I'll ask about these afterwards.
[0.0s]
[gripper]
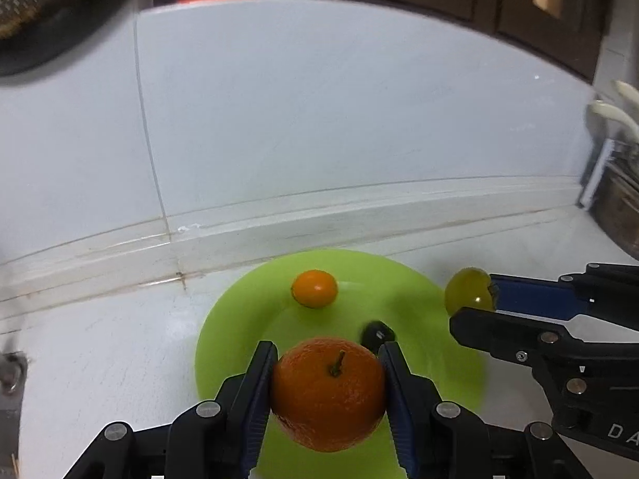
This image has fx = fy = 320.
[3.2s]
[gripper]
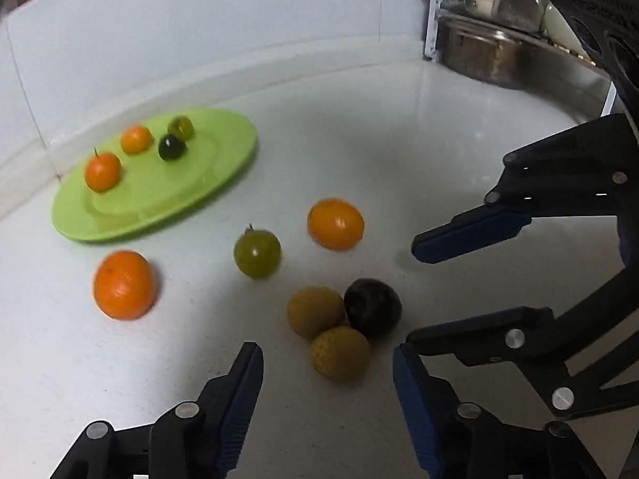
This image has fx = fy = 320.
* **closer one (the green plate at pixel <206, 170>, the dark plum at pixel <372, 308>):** The dark plum
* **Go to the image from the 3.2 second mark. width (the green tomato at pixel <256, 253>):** 2.7 centimeters
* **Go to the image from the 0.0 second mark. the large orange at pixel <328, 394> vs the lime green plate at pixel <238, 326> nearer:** The large orange
